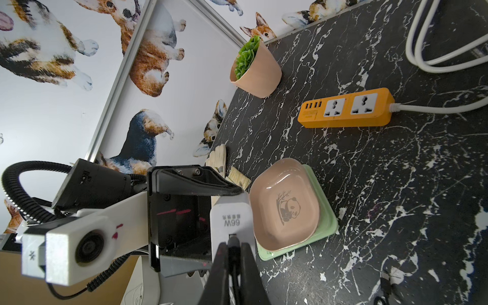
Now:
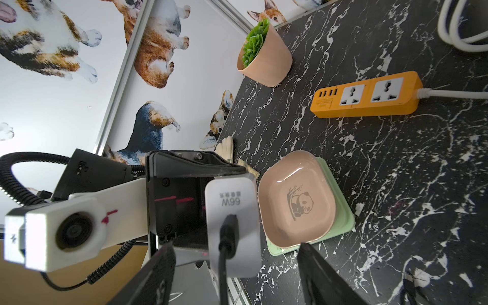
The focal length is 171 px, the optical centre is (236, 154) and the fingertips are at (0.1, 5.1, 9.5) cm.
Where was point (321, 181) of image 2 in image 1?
[308, 187]
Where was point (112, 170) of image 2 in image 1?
[114, 180]
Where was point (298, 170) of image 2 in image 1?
[287, 176]
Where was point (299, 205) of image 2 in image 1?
[288, 210]
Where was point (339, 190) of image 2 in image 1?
[324, 195]
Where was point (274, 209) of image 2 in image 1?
[264, 214]
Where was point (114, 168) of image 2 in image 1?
[115, 177]
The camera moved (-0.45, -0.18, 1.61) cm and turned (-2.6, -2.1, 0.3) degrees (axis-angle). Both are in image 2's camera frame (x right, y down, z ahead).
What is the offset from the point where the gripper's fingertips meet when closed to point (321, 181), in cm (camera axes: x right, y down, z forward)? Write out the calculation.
Match in image 1: (308, 187)
Lens distortion: small
Without the rotation = (308, 187) rotated by (2.6, 2.1, -0.3) degrees = (315, 179)
Shift in x = 315 - 321 = -6 px, too small to triangulate
Depth: about 28.2 cm
Right of the camera: about 14.1 cm
Down from the camera: about 4.2 cm
Offset = (right, down, depth) - fingertips = (14.1, 4.2, 28.2) - (0.1, 5.1, 9.5) = (14.0, -0.9, 18.7) cm
Between the fingers? no
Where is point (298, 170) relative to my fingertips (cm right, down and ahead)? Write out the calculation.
Match in image 1: (287, 176)
Lens distortion: small
Without the rotation = (287, 176) rotated by (2.6, 2.1, -0.3) degrees = (294, 168)
Shift in x = 294 - 298 = -4 px, too small to triangulate
Depth: about 32.8 cm
Right of the camera: about 11.9 cm
Down from the camera: about 2.8 cm
Offset = (right, down, depth) - fingertips = (11.9, 2.8, 32.8) - (0.1, 5.1, 9.5) = (11.8, -2.3, 23.3) cm
Between the fingers? no
